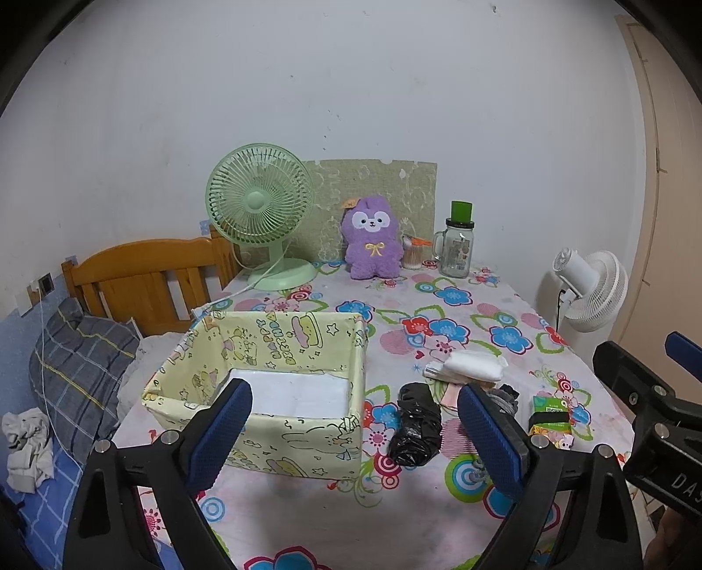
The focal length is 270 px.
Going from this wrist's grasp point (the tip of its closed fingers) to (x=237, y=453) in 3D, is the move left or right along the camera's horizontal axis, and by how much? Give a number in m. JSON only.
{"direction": "left", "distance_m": 0.106}

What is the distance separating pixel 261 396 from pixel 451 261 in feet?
1.73

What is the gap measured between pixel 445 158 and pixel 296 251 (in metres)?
0.50

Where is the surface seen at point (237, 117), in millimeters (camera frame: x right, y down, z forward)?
(-317, -514, 552)

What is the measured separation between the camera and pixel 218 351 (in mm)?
316

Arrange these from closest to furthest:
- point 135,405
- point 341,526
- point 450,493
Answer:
point 341,526, point 450,493, point 135,405

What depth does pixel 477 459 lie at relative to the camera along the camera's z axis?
0.23 meters

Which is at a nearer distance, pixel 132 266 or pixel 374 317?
pixel 374 317

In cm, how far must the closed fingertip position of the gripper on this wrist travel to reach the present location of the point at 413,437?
14.4

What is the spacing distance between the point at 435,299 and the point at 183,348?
0.46 metres

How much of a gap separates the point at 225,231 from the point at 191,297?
15.56 inches

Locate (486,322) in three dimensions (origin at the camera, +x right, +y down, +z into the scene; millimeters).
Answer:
(245, 30, 456)

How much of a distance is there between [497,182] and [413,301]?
0.48m

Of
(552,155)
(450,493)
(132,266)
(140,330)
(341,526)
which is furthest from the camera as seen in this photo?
(140,330)

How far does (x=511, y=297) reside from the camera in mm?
543

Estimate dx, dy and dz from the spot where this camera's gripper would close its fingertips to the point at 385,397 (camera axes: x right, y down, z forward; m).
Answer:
(0.039, 0.076, 0.186)

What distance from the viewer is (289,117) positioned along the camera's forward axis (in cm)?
56.8

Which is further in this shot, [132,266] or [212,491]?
[132,266]

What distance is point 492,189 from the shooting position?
2.184ft

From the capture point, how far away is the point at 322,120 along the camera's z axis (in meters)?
0.58

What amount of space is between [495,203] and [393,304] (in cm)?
48.8

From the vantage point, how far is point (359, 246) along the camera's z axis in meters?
0.62

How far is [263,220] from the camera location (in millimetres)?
485

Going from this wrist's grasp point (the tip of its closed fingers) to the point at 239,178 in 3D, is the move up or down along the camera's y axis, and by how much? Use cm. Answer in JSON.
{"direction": "up", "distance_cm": 27.9}

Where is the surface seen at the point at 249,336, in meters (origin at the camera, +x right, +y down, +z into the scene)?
(-0.129, 0.038, 0.318)

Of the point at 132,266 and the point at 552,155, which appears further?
the point at 132,266

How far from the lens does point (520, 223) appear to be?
2.334 feet
